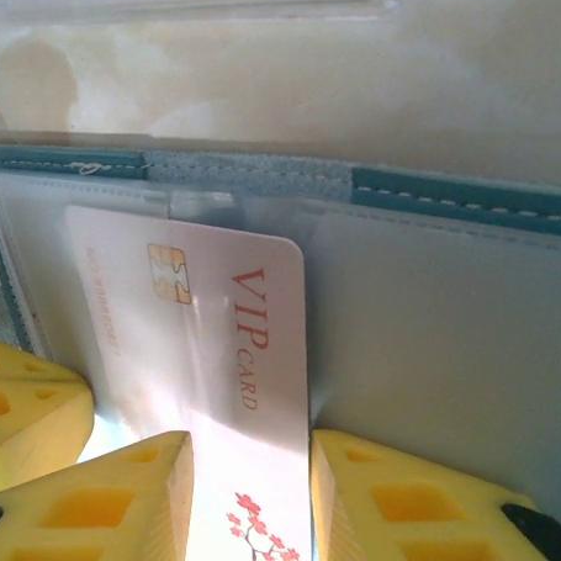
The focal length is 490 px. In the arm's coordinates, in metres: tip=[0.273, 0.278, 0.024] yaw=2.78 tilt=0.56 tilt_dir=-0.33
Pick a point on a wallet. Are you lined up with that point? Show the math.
Wallet: pixel (475, 307)
Going straight down, the gripper lands at: (261, 442)
Offset right in the image ≈ 0.032 m
Offset up in the image ≈ 0.038 m
Image right, in the arm's axes = (cos(yaw), sin(yaw)) = (cos(2.78), sin(2.78)) = (-0.935, 0.354)
Image up, in the arm's axes = (-sin(yaw), cos(yaw)) = (-0.354, -0.935)
Move = offset right × image right + offset up × image up = 0.032 × (-0.935, 0.354) + 0.038 × (-0.354, -0.935) = (-0.043, -0.024) m
Goal = tip + move = (0.273, 0.278) + (-0.043, -0.024) = (0.230, 0.254) m
Length of the move = √((-0.043)² + (-0.024)²) = 0.049 m
Lined up (within 0.02 m)? 0.049 ≥ 0.02, so no
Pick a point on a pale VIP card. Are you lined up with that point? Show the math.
Pale VIP card: pixel (195, 305)
Going straight down, the gripper lands at: (261, 442)
Offset right in the image ≈ -0.014 m
Offset up in the image ≈ 0.027 m
Image right, in the arm's axes = (cos(yaw), sin(yaw)) = (cos(2.78), sin(2.78)) = (-0.935, 0.354)
Image up, in the arm's axes = (-sin(yaw), cos(yaw)) = (-0.354, -0.935)
Move = offset right × image right + offset up × image up = -0.014 × (-0.935, 0.354) + 0.027 × (-0.354, -0.935) = (0.004, -0.030) m
Goal = tip + move = (0.273, 0.278) + (0.004, -0.030) = (0.277, 0.248) m
Length of the move = √(0.004² + (-0.030)²) = 0.030 m
Lined up (within 0.02 m)? 0.030 ≥ 0.02, so no
